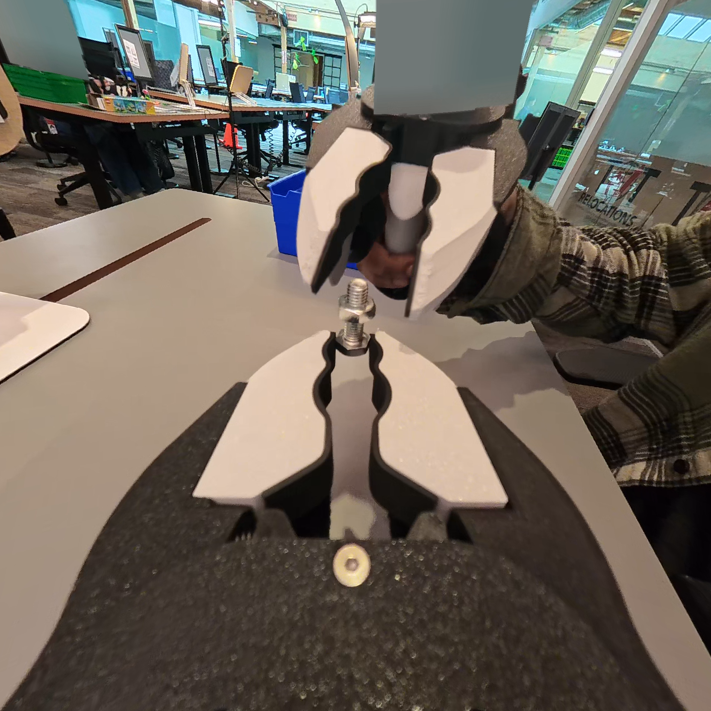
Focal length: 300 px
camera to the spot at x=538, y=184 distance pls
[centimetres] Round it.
About 454 cm.

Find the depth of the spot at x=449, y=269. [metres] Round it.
About 0.11 m.

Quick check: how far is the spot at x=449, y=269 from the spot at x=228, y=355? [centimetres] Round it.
About 26 cm.

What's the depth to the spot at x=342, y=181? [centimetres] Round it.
About 13 cm.

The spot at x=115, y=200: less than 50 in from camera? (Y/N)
N.

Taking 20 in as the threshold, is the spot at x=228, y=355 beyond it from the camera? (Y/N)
N.

